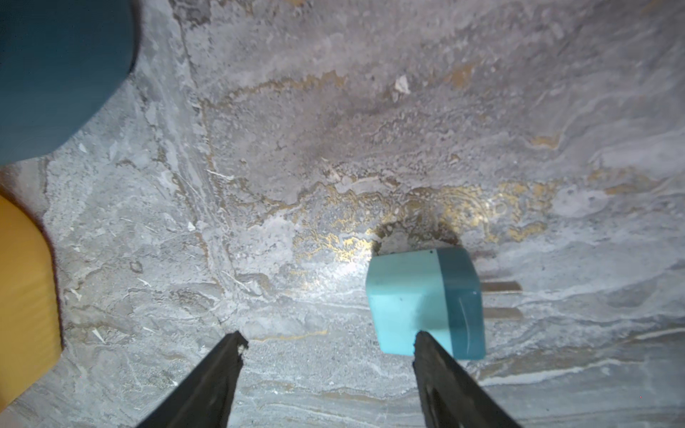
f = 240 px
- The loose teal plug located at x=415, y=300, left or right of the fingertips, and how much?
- To line the gripper up with the loose teal plug located at x=415, y=300, it needs to move 1.4 in right.
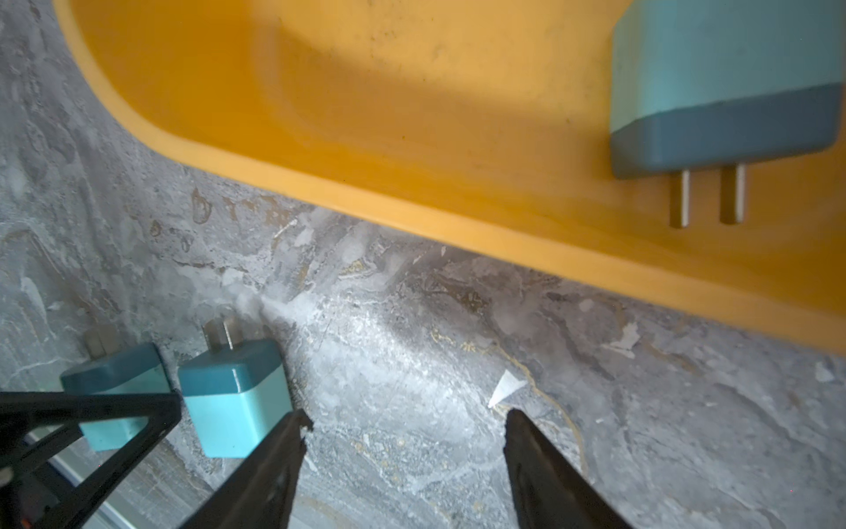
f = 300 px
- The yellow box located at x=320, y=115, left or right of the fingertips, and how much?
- To line the gripper up with the yellow box located at x=320, y=115, it needs to move 1.5 in left.
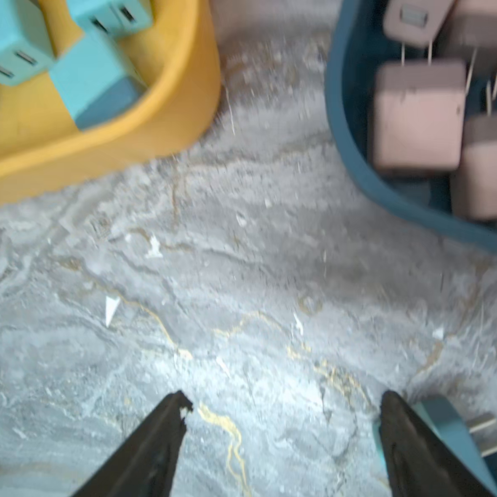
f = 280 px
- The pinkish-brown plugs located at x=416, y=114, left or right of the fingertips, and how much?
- To line the gripper up with the pinkish-brown plugs located at x=416, y=114, it needs to move 2.4 in right.
